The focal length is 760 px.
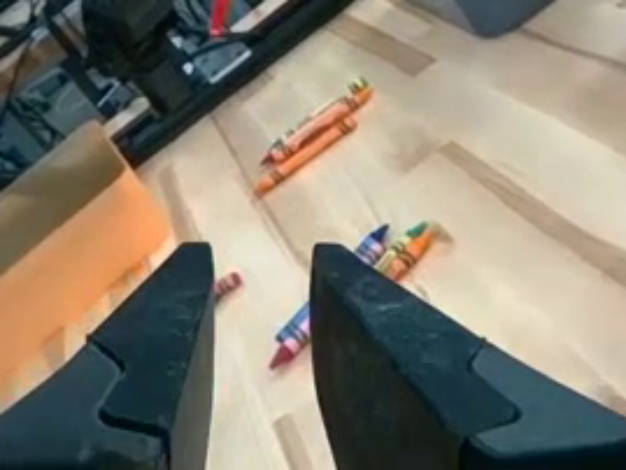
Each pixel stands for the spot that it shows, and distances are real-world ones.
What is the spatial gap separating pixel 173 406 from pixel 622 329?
0.294 m

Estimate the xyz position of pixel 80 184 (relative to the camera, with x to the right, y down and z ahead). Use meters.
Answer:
(-0.224, -0.048, 0.707)

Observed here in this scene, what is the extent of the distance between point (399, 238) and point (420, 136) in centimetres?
9.8

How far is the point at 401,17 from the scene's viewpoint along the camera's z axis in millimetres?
644

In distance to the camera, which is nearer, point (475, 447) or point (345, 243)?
point (475, 447)

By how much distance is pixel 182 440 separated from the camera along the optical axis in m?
0.066

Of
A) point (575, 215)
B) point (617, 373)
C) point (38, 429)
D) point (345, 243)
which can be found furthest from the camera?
point (345, 243)

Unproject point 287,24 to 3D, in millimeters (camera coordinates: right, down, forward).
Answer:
(-26, -211, 746)

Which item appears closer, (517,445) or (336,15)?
(517,445)

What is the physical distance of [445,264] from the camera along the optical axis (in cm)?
40.6

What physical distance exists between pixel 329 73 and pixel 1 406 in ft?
1.227

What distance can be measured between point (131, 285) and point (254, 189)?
119 mm

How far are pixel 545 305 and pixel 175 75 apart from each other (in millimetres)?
484

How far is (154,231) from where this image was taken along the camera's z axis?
0.586 metres

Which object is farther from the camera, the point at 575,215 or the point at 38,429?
the point at 575,215

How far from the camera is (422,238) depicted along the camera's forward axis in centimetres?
42.0

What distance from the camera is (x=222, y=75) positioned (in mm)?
738

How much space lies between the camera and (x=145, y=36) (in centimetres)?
68.8

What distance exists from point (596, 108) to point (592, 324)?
0.480 feet

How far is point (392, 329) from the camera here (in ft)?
0.270

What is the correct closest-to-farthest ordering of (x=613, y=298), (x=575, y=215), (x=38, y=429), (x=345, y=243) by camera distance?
(x=38, y=429), (x=613, y=298), (x=575, y=215), (x=345, y=243)

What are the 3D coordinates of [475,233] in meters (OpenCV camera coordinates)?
(0.082, -0.002, 0.408)

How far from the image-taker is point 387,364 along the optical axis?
7.9cm
